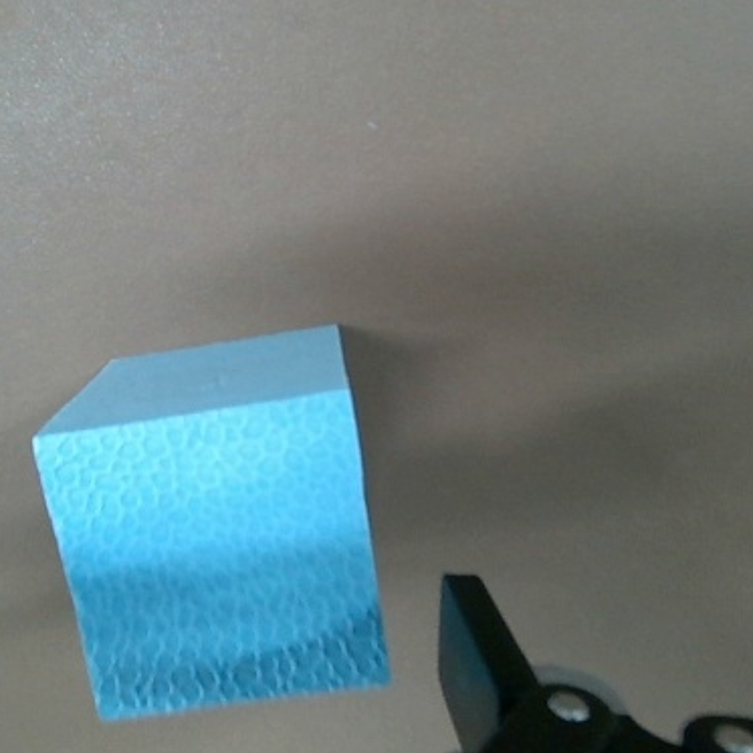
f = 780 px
Edge to edge, the blue block spans 0.06 m.
